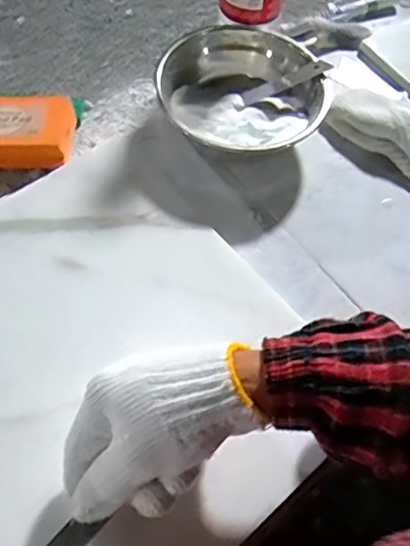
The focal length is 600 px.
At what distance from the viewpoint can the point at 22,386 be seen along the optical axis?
40.5 cm

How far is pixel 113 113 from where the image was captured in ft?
1.82

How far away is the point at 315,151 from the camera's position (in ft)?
1.75

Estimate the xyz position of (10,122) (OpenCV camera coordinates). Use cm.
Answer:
(-16.2, -12.6, 49.9)

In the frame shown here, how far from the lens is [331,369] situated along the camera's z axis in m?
0.30

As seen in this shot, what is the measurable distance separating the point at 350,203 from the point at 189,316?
177mm

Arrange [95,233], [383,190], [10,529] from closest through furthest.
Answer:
[10,529] → [95,233] → [383,190]

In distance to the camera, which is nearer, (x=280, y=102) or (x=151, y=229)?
(x=151, y=229)

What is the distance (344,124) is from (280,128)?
66 mm

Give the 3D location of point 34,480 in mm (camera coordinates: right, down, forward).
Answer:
(-105, 128, 385)

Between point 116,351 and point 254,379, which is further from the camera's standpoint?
point 116,351

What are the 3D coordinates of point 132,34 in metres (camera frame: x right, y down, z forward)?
(-0.075, -0.249, 0.614)

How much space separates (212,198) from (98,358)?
16.7 cm

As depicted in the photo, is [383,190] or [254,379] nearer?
[254,379]

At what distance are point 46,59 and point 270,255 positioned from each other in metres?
0.31

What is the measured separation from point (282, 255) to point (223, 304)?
6.9 cm

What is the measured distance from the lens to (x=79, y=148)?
53.3 cm

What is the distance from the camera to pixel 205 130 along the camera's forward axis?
0.51 m

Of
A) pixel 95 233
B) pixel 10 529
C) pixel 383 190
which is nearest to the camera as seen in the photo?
pixel 10 529

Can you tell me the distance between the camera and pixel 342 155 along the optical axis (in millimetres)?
530

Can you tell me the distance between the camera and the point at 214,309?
0.45 metres

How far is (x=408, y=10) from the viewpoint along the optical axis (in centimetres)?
64.0

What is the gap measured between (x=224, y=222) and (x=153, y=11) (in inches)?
11.53
